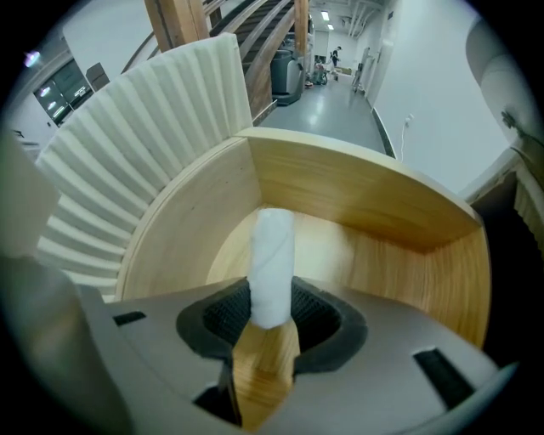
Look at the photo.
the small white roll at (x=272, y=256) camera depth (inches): 3.5
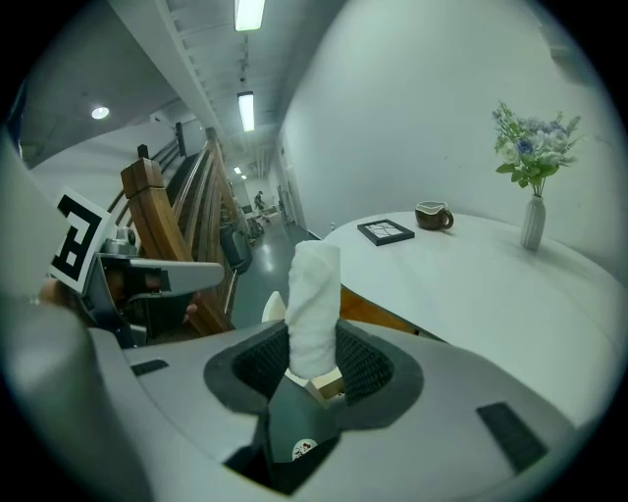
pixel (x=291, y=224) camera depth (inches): 160.2
